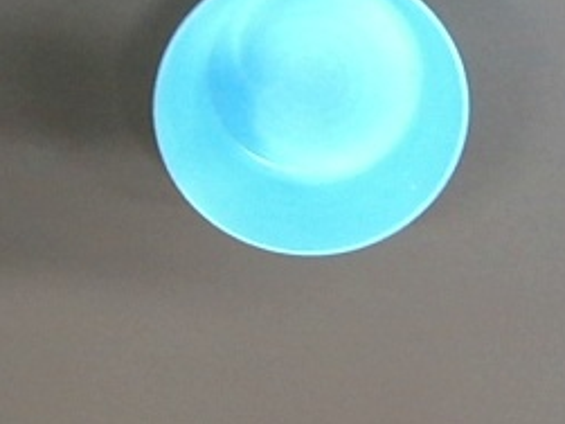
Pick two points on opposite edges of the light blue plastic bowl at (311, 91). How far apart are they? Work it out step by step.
Physical size ≈ 12.0 cm
Edges: (154, 107), (467, 107)
Apparent size = 467 - 154 = 313 px
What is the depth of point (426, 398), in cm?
46.0
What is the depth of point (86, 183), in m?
0.40
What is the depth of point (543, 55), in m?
0.36
